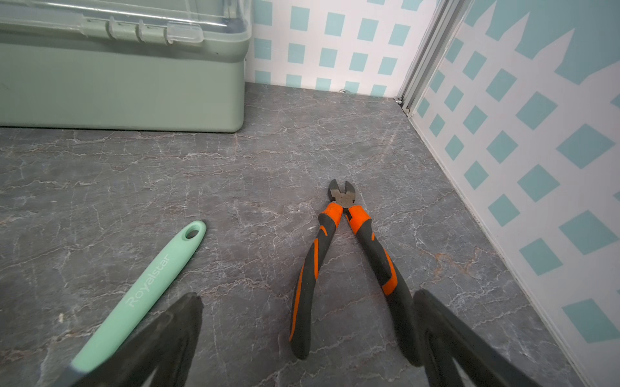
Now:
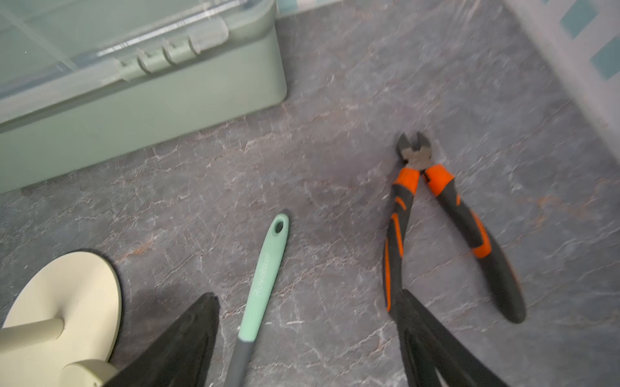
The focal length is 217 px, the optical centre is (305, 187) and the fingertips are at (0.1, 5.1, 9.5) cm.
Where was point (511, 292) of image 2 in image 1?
[417, 340]
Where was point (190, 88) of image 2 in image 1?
[149, 77]
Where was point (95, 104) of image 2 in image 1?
[32, 49]
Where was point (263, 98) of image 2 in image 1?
[218, 119]
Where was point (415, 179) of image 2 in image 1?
[338, 213]
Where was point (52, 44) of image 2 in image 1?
out of view
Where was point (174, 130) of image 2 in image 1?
[111, 119]
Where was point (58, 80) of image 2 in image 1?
[6, 5]
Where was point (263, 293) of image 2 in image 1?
[140, 304]
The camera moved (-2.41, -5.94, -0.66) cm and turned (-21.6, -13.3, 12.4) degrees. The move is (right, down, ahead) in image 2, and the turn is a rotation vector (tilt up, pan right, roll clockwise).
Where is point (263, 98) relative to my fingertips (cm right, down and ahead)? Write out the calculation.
In image 1: (218, 119)
Lens distortion: small
Without the rotation = (218, 119) rotated by (21.6, 13.3, -12.4) degrees = (239, 42)
Disparity in y = 42 − 98 = -56 px
Pixels from centre = 42 − 187 = -145 px
Depth = (focal length × move down − pixels from centre × move ahead) / disparity = (217 × (-5.94) − (-145) × (-0.66)) / (-56) = (-1288.98 − 95.7) / (-56) = -1384.68 / (-56) = 24.7 cm
Right of the camera ≈ -4.8 cm
Down from the camera ≈ -9.5 cm
Offset = (right, down, depth) − fingertips = (-4.8, -9.5, 24.7) − (0.1, 5.1, 9.5) = (-4.9, -14.6, 15.2) cm
Between the fingers? no
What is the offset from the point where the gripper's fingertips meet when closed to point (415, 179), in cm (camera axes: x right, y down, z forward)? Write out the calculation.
In image 1: (338, 213)
Lens distortion: small
Without the rotation = (338, 213) rotated by (21.6, 13.3, -12.4) degrees = (391, 114)
Disparity in y = 114 − 179 = -65 px
Pixels from centre = 114 − 187 = -73 px
Depth = (focal length × move down − pixels from centre × move ahead) / disparity = (217 × (-5.94) − (-73) × (-0.66)) / (-65) = (-1288.98 − 48.18) / (-65) = -1337.16 / (-65) = 20.6 cm
Right of the camera = (x − centre x) × depth / focal length = (415 − 305) × 20.6 / 217 = 10.4 cm
Down from the camera = (y − centre y) × depth / focal length = (179 − 187) × 20.6 / 217 = -0.8 cm
Offset = (right, down, depth) − fingertips = (10.4, -0.8, 20.6) − (0.1, 5.1, 9.5) = (10.3, -5.9, 11.1) cm
Between the fingers? no
